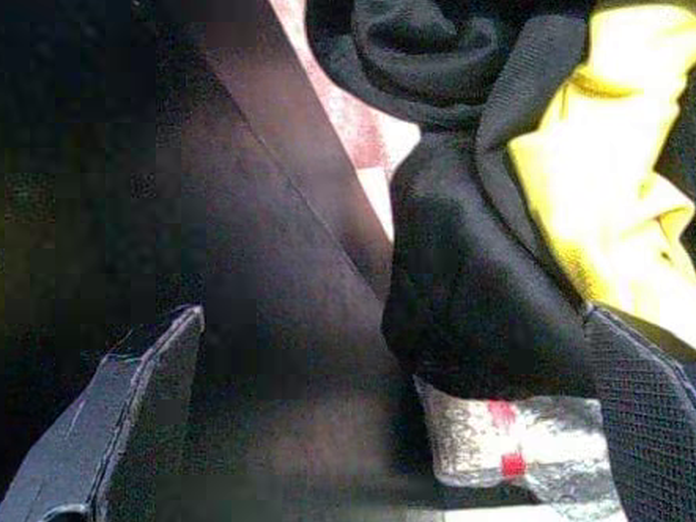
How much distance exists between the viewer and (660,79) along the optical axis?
0.529ft

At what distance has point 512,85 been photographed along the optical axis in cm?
18.4

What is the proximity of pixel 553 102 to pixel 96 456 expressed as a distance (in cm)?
15.6

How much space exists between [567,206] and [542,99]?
0.034 m

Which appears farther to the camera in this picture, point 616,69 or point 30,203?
point 616,69

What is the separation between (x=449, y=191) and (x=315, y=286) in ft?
0.458

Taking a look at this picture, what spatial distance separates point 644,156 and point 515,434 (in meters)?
0.341

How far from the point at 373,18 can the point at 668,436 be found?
138mm

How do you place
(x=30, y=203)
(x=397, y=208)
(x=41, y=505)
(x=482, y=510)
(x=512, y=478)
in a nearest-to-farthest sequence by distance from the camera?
(x=41, y=505) → (x=30, y=203) → (x=397, y=208) → (x=512, y=478) → (x=482, y=510)

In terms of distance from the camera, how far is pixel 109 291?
0.148 metres

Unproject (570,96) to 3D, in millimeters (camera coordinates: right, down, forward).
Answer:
(60, -45, 177)

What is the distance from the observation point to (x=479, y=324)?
0.701ft

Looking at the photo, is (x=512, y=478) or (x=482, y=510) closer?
(x=512, y=478)

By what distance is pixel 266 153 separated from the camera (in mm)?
295

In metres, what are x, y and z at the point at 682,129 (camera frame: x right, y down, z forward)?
(0.083, -0.033, 0.163)

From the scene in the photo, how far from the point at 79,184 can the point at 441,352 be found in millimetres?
147

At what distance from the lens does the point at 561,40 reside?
17.4cm

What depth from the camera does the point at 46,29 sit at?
14.1cm

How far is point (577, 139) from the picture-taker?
0.171 m

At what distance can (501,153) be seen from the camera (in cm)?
19.4

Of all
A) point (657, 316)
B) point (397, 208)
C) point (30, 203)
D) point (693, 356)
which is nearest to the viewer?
point (693, 356)

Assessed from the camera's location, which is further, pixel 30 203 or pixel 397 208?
pixel 397 208

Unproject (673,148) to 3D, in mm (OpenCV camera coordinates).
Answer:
(82, -29, 166)
